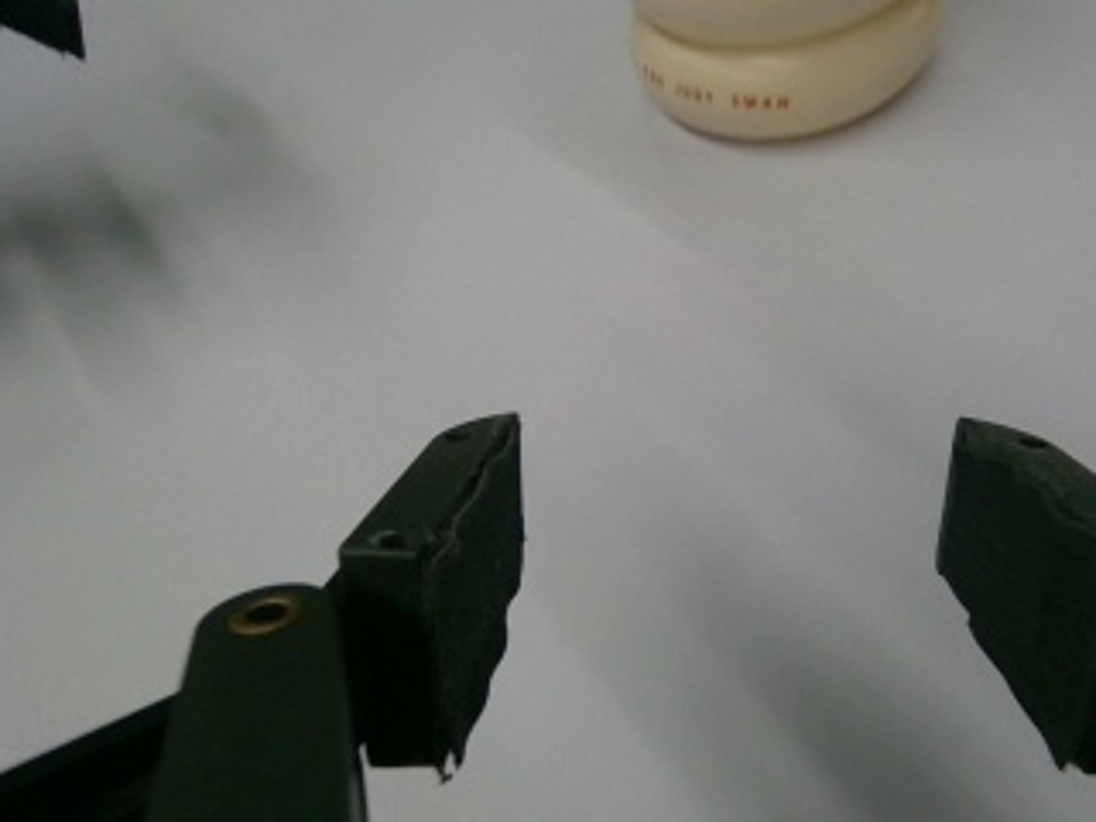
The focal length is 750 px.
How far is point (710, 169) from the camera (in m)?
0.240
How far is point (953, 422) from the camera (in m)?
0.174
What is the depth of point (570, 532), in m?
0.181
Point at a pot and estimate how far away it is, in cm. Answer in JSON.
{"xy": [786, 80], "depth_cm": 21.6}
